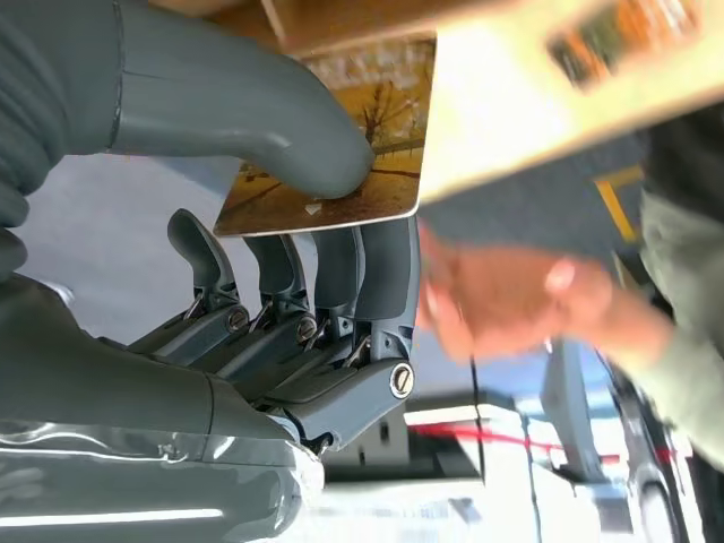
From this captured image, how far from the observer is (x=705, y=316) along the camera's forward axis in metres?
0.669

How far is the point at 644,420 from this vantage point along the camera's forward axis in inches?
53.50

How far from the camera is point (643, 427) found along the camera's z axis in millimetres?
1351

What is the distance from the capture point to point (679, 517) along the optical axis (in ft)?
3.968

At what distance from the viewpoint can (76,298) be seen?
2.245m

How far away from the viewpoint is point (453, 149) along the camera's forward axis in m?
0.456

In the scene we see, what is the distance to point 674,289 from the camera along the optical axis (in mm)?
738

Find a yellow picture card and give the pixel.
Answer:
(393, 126)
